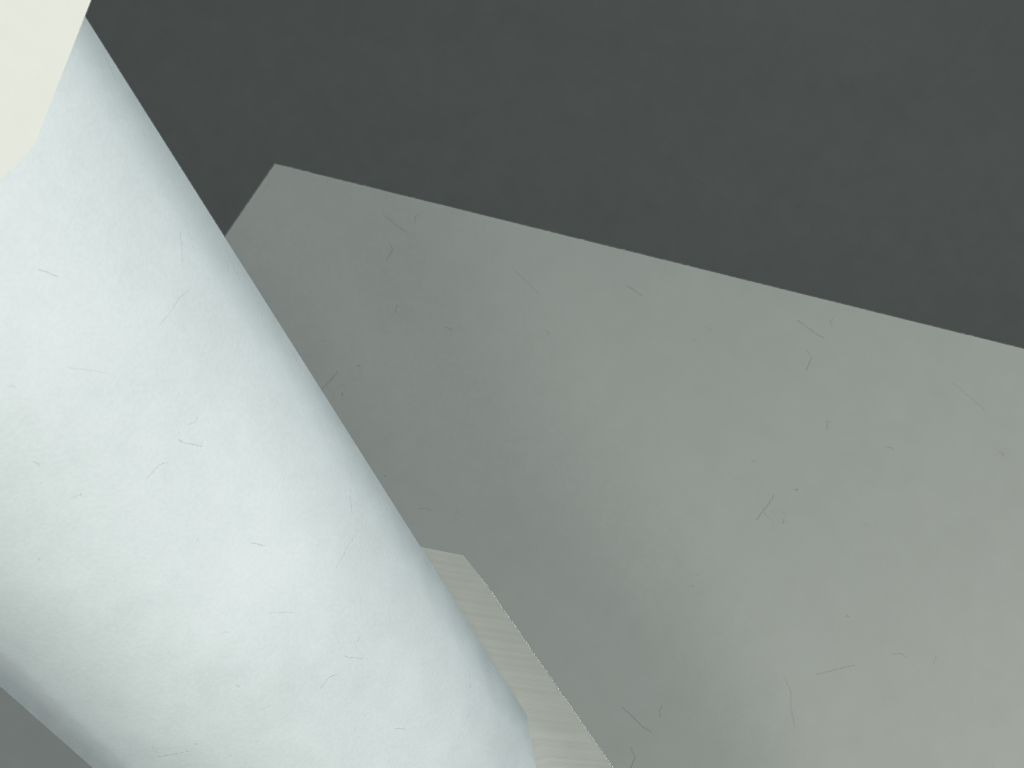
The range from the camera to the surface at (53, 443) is 29.4 centimetres.
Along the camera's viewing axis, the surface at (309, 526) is 35.5 centimetres out.
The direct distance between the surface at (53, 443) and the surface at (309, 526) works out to 7.1 centimetres.
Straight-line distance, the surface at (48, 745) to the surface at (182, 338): 45.4 centimetres.
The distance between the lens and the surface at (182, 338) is 30.8 centimetres.
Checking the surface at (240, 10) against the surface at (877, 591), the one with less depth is the surface at (877, 591).
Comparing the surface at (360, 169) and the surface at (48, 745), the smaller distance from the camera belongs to the surface at (48, 745).
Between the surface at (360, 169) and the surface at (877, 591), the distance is 111.6 centimetres.
